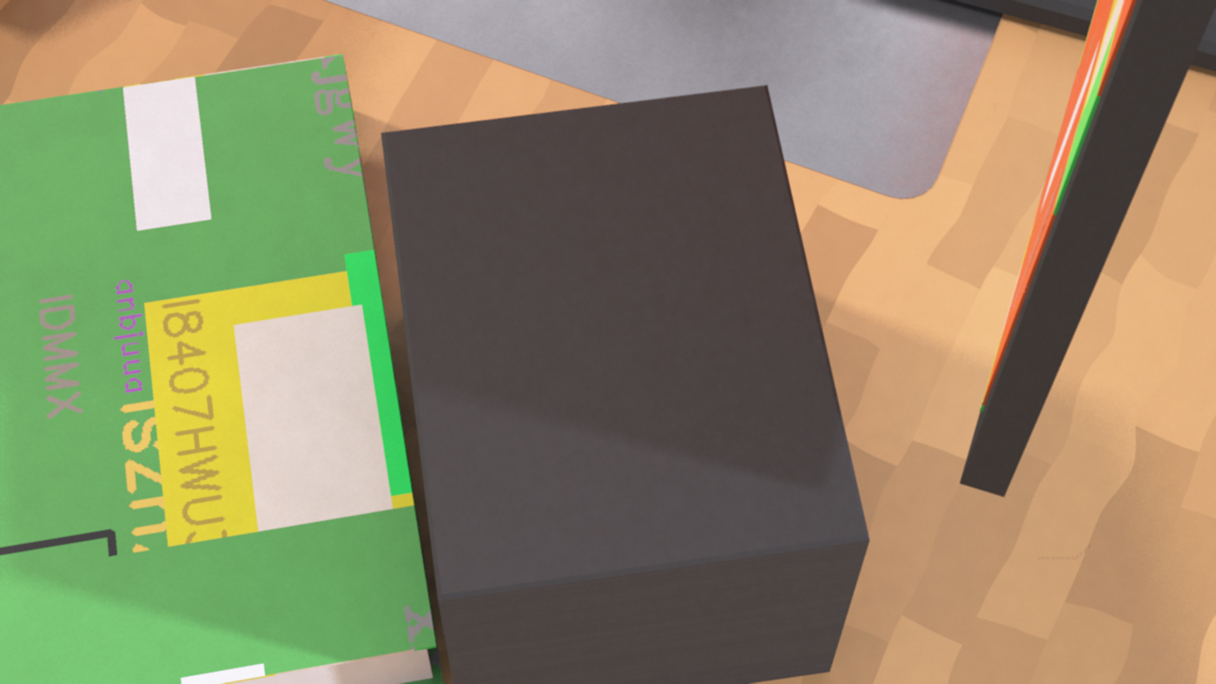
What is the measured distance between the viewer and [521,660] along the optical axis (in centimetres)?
41.3

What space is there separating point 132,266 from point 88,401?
0.110 ft

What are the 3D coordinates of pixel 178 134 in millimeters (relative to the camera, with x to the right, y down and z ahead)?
(-97, -47, 482)

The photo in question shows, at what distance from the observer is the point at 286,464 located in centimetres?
44.4

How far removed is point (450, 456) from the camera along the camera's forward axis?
1.279ft

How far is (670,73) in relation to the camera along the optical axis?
1.704ft

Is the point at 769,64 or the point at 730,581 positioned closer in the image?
the point at 730,581

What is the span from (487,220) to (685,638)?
0.09 m

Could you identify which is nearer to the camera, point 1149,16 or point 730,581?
point 1149,16

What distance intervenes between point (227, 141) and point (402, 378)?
0.07 metres

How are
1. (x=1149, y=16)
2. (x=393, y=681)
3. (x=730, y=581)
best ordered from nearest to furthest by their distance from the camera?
1. (x=1149, y=16)
2. (x=730, y=581)
3. (x=393, y=681)

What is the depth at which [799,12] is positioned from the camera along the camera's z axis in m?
0.53

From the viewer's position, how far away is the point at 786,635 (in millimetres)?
423

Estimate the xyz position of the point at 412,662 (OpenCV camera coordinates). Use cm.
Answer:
(-4.0, 6.6, 43.7)

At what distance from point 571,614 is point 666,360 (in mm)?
50

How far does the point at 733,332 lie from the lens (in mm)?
402

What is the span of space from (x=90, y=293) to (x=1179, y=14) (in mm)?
282

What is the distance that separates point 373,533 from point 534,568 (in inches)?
2.65

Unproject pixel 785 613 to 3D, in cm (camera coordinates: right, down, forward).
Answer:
(3.4, 5.3, 41.1)

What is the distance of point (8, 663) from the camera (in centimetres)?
42.4

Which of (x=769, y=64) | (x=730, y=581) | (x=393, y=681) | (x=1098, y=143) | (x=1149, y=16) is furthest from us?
(x=769, y=64)

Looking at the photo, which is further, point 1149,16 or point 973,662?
point 973,662

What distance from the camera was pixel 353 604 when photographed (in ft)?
1.41
